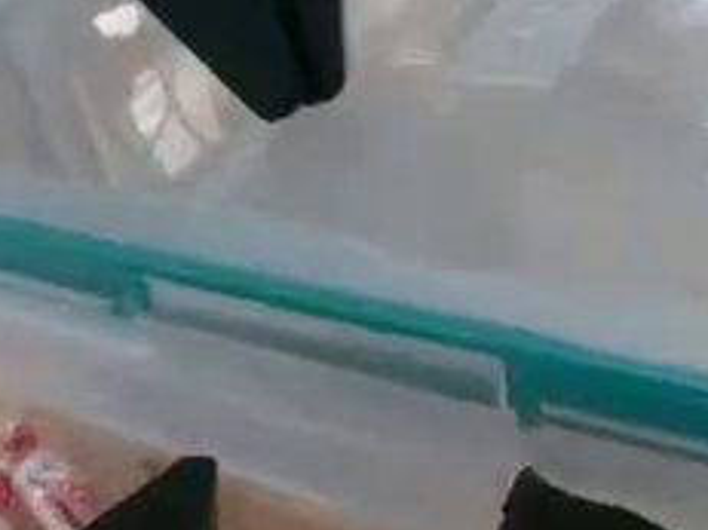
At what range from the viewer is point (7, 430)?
0.224 metres

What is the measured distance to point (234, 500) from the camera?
0.635ft

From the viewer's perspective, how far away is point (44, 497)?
8.01 inches

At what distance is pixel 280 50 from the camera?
16.0 cm
